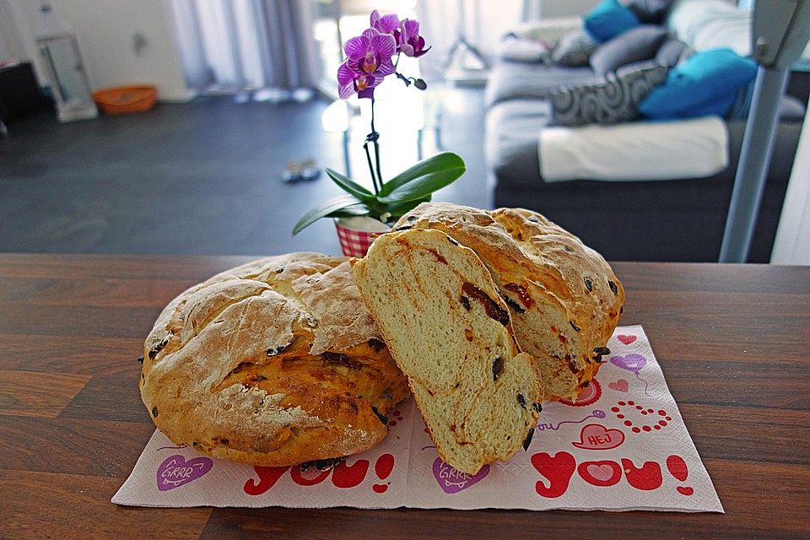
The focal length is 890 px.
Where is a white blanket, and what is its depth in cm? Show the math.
Pixel: (635, 150)
Edge pixels: (541, 155), (726, 145)
Size in pixels = sqrt((726 - 541)^2 + (155 - 145)^2) = 185 px
Real size ≈ 66.4 cm
Depth = focal length * real size / size in pixels = 890 * 66.4 / 185 = 319.4 cm
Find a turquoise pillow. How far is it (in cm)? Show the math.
Pixel: (700, 86)
Edge pixels: (640, 112), (753, 62)
Size in pixels = sqrt((753 - 640)^2 + (112 - 62)^2) = 124 px
Real size ≈ 44.2 cm
Depth = focal length * real size / size in pixels = 890 * 44.2 / 124 = 317.2 cm
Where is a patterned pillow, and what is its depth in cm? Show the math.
Pixel: (606, 98)
Edge pixels: (549, 122), (666, 77)
Size in pixels = sqrt((666 - 549)^2 + (122 - 77)^2) = 125 px
Real size ≈ 46.3 cm
Depth = focal length * real size / size in pixels = 890 * 46.3 / 125 = 329.7 cm
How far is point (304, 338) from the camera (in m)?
1.684
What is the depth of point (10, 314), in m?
1.999
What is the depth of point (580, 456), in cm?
166.6
